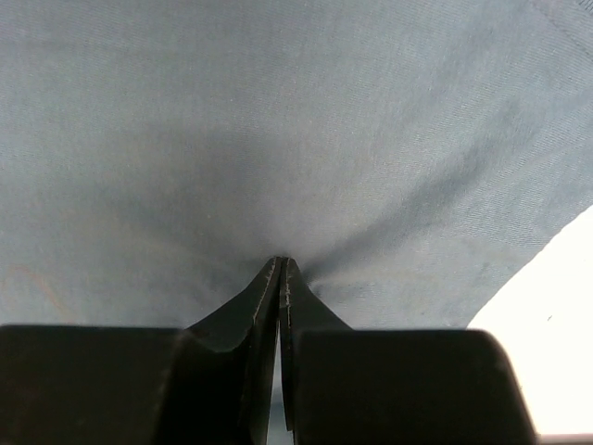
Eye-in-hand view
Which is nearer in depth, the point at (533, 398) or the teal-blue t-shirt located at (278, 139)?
The closer one is the teal-blue t-shirt located at (278, 139).
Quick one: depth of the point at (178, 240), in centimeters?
Roughly 13.9 cm.
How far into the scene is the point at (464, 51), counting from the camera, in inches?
The point at (464, 51) sits about 4.3 in away.
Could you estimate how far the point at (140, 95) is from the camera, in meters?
Somewhere near 0.109 m.
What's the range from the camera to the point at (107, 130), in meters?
I'd say 0.114 m.
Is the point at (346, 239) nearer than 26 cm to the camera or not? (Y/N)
Y.
